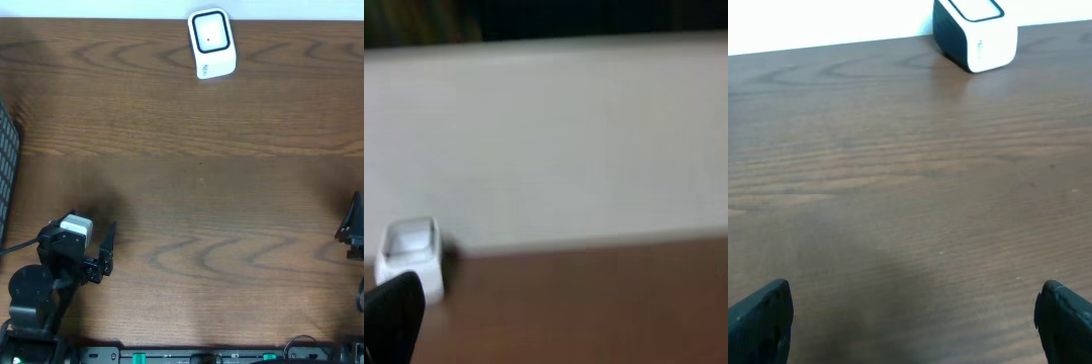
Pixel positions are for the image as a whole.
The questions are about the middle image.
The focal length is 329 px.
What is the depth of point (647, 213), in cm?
64.7
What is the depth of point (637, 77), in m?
0.577
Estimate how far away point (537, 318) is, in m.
0.437
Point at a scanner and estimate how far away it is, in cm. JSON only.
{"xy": [411, 257], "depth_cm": 48.4}
